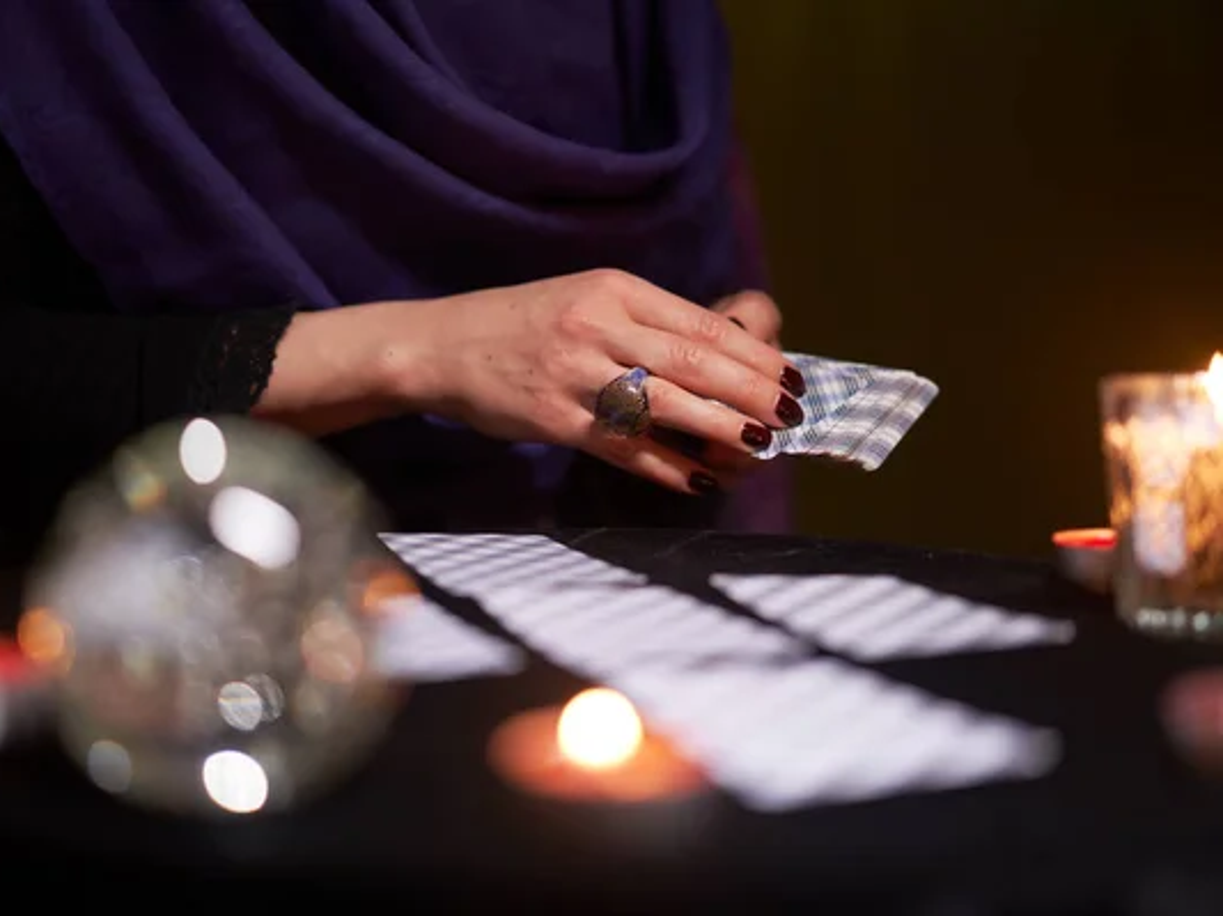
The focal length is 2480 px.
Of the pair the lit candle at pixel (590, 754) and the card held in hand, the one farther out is the card held in hand.
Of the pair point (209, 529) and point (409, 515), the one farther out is point (409, 515).
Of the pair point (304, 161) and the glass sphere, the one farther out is point (304, 161).
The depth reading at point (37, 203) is 106 cm.
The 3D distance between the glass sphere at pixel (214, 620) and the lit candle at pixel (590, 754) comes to 10 cm.
